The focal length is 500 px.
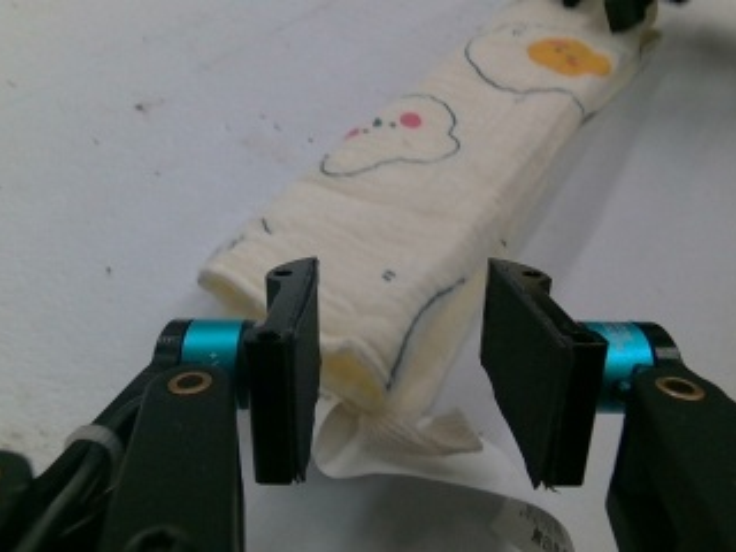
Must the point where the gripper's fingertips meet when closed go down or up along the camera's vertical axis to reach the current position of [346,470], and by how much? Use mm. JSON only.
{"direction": "down", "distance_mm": 40}

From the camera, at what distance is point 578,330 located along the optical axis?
7.4 cm

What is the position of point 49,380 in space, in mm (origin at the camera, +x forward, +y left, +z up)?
(136, 89, -29)

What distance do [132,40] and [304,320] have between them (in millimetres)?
231

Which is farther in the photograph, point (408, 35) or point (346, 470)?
point (408, 35)

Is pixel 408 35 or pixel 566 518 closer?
pixel 566 518

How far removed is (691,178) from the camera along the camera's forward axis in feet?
0.775

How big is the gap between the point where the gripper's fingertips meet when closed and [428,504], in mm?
56

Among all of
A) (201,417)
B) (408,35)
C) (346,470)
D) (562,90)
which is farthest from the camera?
(408,35)

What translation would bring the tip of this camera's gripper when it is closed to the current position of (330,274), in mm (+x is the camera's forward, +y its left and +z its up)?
(15, 16, 8)

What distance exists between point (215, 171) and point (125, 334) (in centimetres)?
7.6

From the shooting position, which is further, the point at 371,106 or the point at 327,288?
the point at 371,106

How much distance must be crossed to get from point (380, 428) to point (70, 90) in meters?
0.203

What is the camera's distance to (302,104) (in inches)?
9.02

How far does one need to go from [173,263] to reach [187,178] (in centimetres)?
4.2

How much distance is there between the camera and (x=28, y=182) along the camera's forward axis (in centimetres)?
17.8

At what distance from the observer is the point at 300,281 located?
87 mm

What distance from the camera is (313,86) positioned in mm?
239

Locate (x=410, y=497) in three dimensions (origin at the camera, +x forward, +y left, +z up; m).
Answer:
(0.132, -0.011, -0.059)

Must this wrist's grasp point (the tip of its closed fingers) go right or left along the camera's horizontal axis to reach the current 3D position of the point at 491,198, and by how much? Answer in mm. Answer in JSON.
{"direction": "right", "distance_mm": 36}

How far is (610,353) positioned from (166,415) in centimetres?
6.5

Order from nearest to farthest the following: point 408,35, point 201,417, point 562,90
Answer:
point 201,417, point 562,90, point 408,35

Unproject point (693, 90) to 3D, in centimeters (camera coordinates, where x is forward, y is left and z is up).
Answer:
(28.7, -18.5, 10.5)

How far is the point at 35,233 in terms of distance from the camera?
0.542 ft

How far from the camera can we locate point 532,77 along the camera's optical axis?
0.754ft

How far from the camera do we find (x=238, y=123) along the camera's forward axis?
21.4 cm

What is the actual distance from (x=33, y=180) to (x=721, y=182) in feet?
0.967
